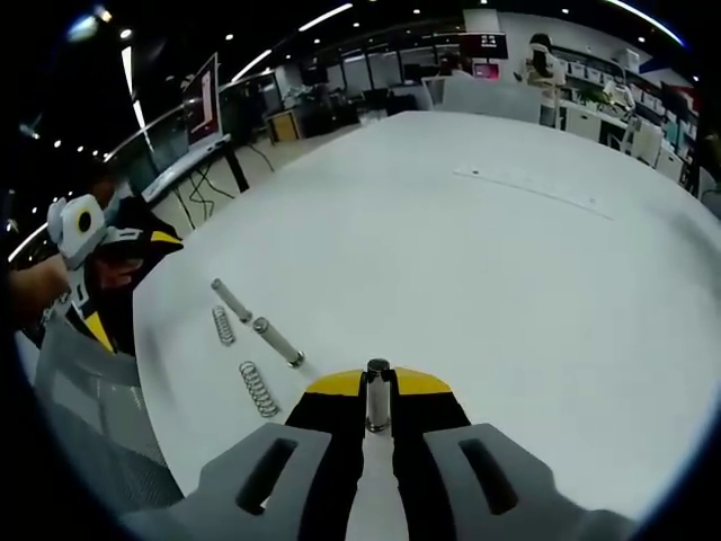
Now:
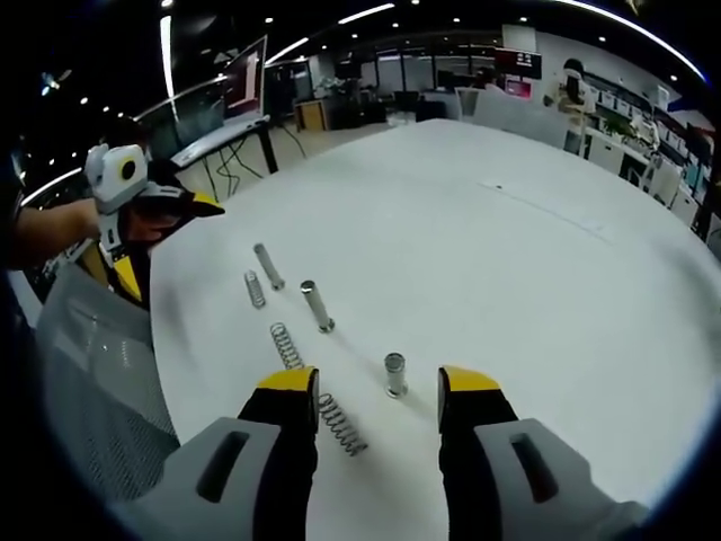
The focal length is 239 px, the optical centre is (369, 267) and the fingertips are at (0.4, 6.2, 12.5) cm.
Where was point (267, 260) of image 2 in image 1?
[228, 295]
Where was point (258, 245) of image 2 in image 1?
[216, 280]
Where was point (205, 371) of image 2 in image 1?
[189, 413]
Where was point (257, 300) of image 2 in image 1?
[226, 336]
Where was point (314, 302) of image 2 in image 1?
[276, 339]
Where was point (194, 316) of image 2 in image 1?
[173, 356]
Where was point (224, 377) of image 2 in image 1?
[205, 419]
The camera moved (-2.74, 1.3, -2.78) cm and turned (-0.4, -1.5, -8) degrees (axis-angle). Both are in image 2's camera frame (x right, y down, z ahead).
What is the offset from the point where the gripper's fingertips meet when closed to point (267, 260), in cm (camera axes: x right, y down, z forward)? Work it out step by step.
In image 1: (228, 295)
Lens distortion: too large to triangulate
Depth by eye ~ 22.9 cm
Right of the camera ~ -10.4 cm
Down from the camera ~ -0.7 cm
From the fingertips = (right, down, depth) - fingertips = (-10.4, -0.7, 22.9) - (0.4, 6.2, 12.5) = (-10.8, -6.9, 10.4) cm
Would the fingertips close on that exact spot? no
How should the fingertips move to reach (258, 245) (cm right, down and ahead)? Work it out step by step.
In image 1: (216, 280)
Lens distortion: too large to triangulate
Depth by eye ~ 22.2 cm
Right of the camera ~ -11.1 cm
Down from the camera ~ -2.3 cm
From the fingertips = (right, down, depth) - fingertips = (-11.1, -2.3, 22.2) - (0.4, 6.2, 12.5) = (-11.5, -8.5, 9.7) cm
Would the fingertips close on that exact spot? no
